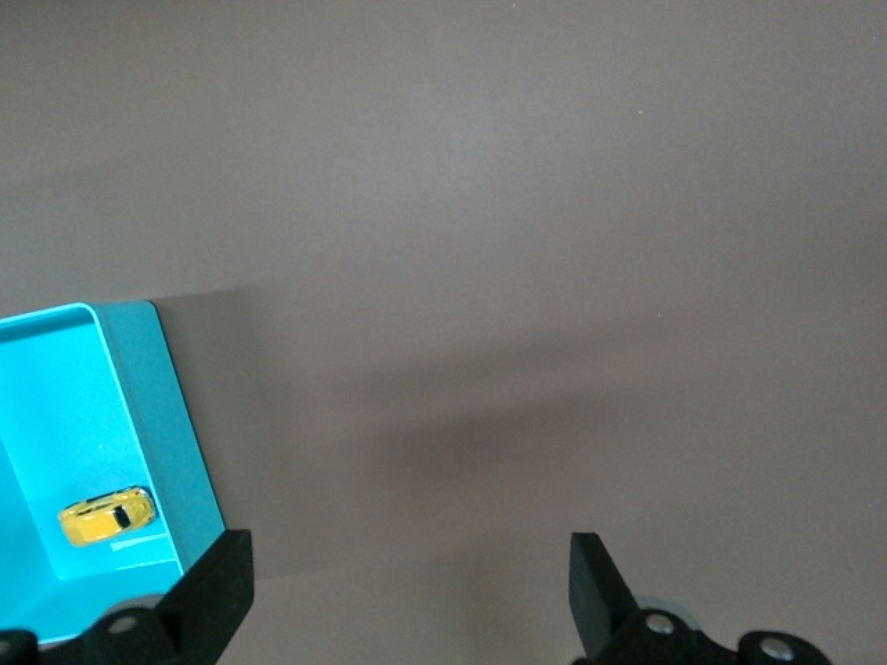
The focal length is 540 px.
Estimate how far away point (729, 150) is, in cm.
51.0
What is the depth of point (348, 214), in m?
0.540
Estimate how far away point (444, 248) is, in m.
0.542
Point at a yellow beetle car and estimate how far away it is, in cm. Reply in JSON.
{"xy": [100, 518], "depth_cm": 57.4}
